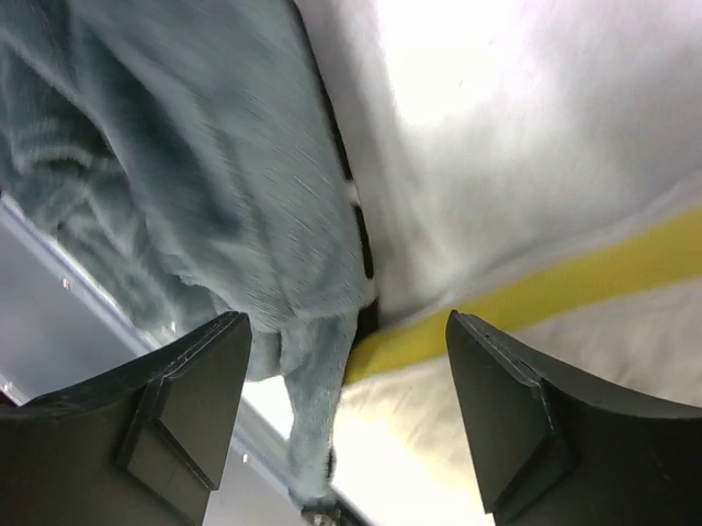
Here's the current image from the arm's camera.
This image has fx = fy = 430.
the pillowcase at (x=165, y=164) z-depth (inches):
7.1
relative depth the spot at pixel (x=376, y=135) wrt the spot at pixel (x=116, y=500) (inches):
4.3
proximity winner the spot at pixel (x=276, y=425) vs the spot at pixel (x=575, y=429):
spot at pixel (x=575, y=429)
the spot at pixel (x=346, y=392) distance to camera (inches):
7.8
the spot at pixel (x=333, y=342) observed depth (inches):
7.9
